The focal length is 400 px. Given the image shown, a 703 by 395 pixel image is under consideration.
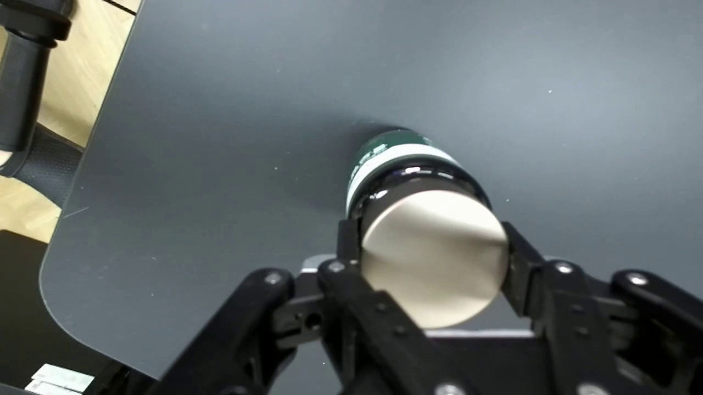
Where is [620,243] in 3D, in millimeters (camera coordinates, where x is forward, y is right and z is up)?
(283, 187, -31)

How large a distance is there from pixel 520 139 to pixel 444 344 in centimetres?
20.3

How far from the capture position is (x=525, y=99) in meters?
0.251

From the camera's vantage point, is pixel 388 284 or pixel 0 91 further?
pixel 0 91

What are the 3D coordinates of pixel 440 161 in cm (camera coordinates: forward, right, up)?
(17.6, 3.8, 1.6)

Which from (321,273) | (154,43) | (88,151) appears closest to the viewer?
(321,273)

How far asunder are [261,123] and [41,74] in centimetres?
14.0

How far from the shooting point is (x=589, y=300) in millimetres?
99

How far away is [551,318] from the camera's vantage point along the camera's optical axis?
0.095 m

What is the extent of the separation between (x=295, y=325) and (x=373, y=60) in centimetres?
18.0

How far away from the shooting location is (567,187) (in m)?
0.270

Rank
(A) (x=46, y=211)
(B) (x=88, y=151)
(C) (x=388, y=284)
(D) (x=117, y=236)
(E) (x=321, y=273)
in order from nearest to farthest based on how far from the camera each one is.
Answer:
(E) (x=321, y=273), (C) (x=388, y=284), (B) (x=88, y=151), (D) (x=117, y=236), (A) (x=46, y=211)

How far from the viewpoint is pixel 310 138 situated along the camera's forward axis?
262 mm

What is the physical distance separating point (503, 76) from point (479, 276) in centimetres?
14.9

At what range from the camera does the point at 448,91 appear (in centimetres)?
25.1

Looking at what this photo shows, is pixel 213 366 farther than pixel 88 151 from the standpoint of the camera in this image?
No

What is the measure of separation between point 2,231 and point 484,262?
1.332 m

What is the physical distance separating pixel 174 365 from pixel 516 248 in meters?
0.112

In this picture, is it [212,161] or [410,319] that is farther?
[212,161]

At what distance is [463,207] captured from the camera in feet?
0.471

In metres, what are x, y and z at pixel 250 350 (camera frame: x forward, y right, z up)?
(0.091, -0.023, -0.034)

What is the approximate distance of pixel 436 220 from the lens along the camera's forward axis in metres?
0.145

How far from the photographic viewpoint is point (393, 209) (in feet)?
0.473
